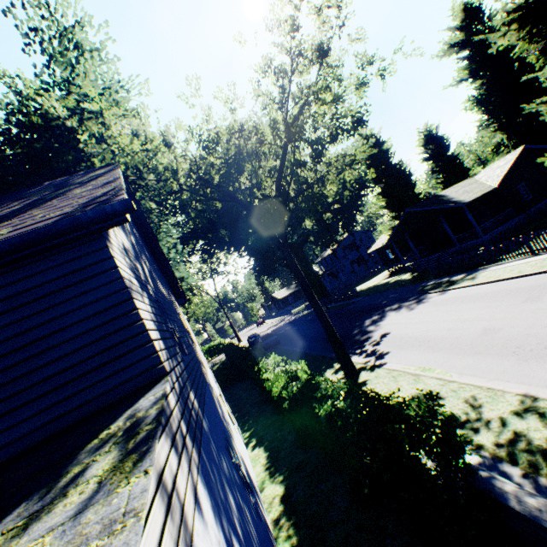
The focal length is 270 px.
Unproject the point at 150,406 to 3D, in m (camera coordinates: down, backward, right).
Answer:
(1.43, -2.94, -1.32)

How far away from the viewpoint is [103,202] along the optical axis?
13.1 ft

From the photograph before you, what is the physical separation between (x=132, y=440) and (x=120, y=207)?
2.80 m

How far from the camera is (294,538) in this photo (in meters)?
5.92

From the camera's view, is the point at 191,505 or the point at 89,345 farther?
the point at 89,345

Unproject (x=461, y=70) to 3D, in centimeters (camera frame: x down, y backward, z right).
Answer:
(-2440, -3288, 2255)

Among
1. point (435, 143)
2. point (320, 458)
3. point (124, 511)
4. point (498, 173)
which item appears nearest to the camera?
point (124, 511)

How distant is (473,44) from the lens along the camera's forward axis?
32.3 m

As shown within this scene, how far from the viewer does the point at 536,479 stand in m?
4.53

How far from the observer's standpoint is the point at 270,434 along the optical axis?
11117mm

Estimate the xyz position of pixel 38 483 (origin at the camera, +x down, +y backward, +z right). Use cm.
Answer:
(183, -238, -205)

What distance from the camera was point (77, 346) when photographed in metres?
3.60

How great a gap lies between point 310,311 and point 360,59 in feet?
133

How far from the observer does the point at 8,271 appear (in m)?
3.60

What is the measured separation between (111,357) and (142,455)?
6.54 ft

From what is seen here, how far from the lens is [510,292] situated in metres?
12.5

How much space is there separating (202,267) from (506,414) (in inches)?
2084

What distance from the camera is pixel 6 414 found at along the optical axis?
329 centimetres

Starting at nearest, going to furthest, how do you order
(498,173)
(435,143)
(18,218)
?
1. (18,218)
2. (498,173)
3. (435,143)

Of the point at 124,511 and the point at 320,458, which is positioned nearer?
the point at 124,511

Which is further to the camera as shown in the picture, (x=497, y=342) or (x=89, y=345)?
(x=497, y=342)

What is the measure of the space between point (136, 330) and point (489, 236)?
2937 cm

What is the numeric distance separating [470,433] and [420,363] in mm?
4623
